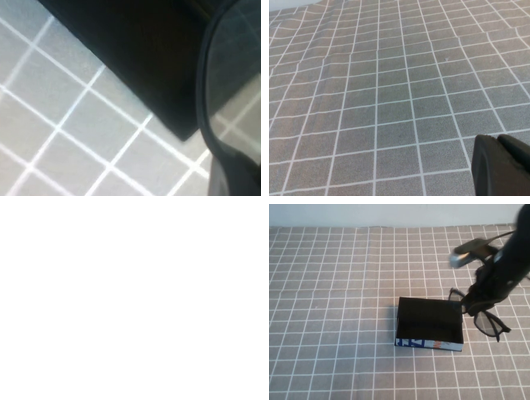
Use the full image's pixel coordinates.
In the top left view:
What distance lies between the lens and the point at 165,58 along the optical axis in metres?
0.225

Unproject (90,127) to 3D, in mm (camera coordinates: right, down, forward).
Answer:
(-31, 22, 270)

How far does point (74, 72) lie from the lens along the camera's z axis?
0.867 ft

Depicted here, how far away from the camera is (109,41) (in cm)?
22.6

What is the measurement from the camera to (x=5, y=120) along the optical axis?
0.900 feet

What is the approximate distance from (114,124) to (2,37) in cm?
10.3

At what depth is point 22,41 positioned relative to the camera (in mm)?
262

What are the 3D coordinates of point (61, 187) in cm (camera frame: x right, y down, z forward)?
(-5.4, 7.0, 28.0)

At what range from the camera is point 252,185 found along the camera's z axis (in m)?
0.095

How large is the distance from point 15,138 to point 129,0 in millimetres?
138

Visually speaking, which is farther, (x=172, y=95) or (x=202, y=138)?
(x=202, y=138)

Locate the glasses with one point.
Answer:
[243, 78]

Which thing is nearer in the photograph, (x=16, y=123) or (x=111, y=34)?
(x=111, y=34)

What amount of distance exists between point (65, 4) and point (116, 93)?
7.3cm

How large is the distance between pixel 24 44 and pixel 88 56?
0.155 ft

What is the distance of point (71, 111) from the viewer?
0.269m

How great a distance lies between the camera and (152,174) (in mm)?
273
